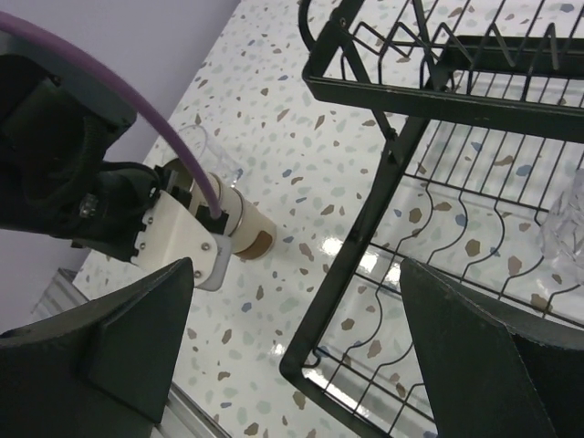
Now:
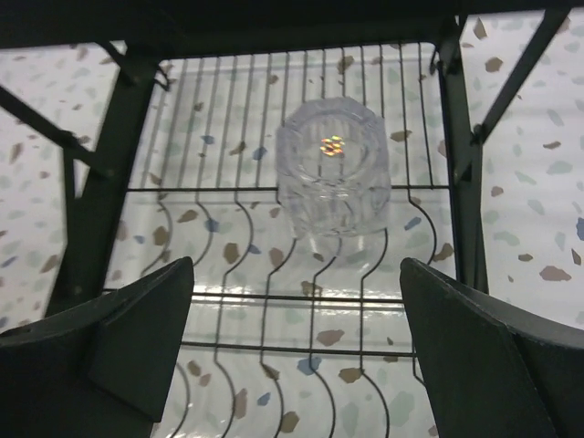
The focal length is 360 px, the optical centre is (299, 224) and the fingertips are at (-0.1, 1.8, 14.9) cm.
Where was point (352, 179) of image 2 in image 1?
out of view
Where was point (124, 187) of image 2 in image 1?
[402, 171]
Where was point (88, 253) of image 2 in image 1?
[371, 215]
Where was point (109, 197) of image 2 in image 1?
[392, 177]
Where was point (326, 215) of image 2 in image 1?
out of view
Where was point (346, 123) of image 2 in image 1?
out of view
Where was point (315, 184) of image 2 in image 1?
out of view
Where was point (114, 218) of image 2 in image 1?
[389, 193]
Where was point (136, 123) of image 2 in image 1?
[423, 121]
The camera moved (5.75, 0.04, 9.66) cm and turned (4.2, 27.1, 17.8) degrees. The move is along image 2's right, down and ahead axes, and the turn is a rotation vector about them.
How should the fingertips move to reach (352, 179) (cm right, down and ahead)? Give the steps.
Match in image 1: out of view, so can't triangulate
Depth by eye ≈ 19.6 cm
Right of the camera = (x - centre x) · depth / focal length = (352 - 299) · 19.6 / 360 = 2.9 cm
Down from the camera = (y - centre y) · depth / focal length = (179 - 224) · 19.6 / 360 = -2.5 cm
From the fingertips = (right, down, depth) - fingertips = (2.9, -2.5, 19.6) - (-0.1, 1.8, 14.9) = (3.0, -4.3, 4.7) cm
If I closed now, would that point be between the fingertips? no
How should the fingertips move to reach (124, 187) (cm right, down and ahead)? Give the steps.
Match in image 1: (402, 171)
Lens distortion: small
Without the rotation = (402, 171) rotated by (-4.2, -27.1, -17.8) degrees = (214, 196)
Parallax in x = 214 - 124 = 90 px
Pixels from centre = 214 - 299 = -85 px
Depth = (focal length · move right - pixels from centre · move ahead) / parallax = (360 · 5.75 - (-85) · 9.66) / 90 = (2070 - (-821.1)) / 90 = 2891.1 / 90 = 32.1 cm
Right of the camera = (x - centre x) · depth / focal length = (124 - 299) · 32.1 / 360 = -15.6 cm
Down from the camera = (y - centre y) · depth / focal length = (187 - 224) · 32.1 / 360 = -3.3 cm
From the fingertips = (right, down, depth) - fingertips = (-15.6, -3.3, 32.1) - (-0.1, 1.8, 14.9) = (-15.5, -5.1, 17.2) cm
If I closed now, would that point be between the fingertips? no
